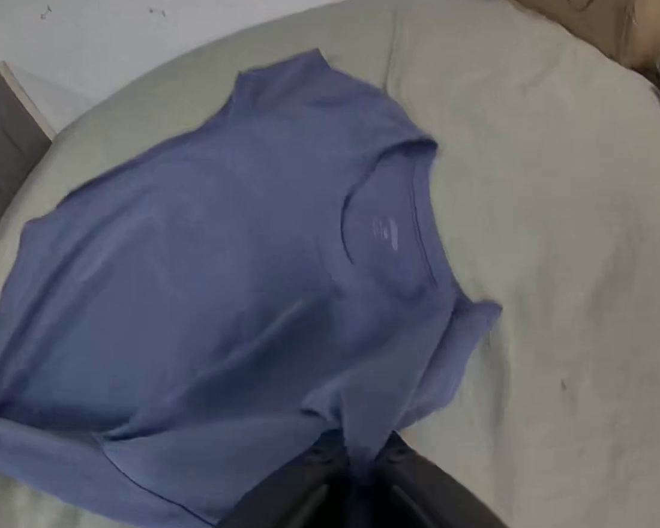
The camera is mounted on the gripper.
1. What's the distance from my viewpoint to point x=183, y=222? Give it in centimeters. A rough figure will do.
31 centimeters
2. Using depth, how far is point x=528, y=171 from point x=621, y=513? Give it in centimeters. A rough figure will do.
26 centimeters
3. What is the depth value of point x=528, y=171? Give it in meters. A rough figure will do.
0.25 meters
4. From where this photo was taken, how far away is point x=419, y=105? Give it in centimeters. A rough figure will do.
34 centimeters
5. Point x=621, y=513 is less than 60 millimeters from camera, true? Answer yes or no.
no
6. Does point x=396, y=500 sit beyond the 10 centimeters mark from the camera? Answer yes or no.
no
